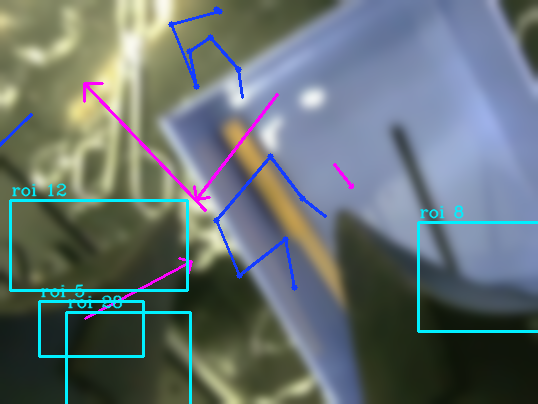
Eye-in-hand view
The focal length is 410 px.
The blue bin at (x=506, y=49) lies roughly 0.141 metres from the fingertips.
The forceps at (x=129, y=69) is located 0.188 metres from the end effector's fingertips.
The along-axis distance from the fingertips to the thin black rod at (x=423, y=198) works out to 0.074 metres.
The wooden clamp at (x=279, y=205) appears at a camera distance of 0.270 metres.
